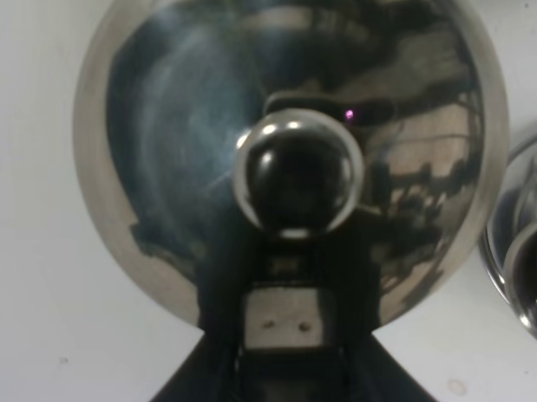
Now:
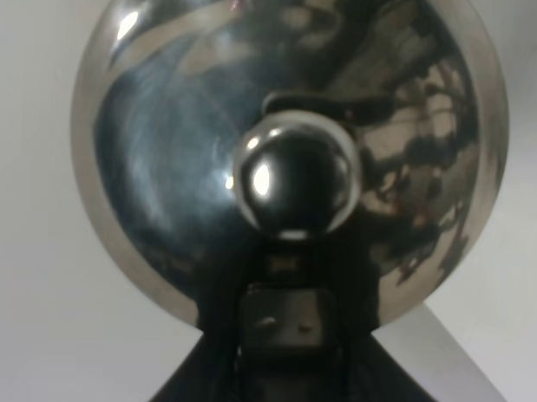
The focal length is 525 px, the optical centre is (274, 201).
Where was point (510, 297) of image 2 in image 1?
hidden
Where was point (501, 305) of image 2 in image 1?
hidden
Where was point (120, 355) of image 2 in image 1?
out of view
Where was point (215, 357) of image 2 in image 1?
on the gripper
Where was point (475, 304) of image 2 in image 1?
hidden
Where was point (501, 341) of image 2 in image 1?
out of view
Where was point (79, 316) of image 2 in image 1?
out of view
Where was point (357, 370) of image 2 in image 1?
on the gripper
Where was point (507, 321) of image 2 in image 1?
hidden
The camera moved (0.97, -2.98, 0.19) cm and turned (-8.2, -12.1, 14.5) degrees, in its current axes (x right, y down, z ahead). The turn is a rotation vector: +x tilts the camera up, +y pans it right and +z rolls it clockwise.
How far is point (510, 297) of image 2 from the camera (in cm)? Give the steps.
Match in image 1: hidden, so can't triangulate
Estimated depth ≈ 29.1 cm
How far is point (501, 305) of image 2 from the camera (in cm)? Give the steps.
Match in image 1: hidden, so can't triangulate
Estimated depth ≈ 30.1 cm
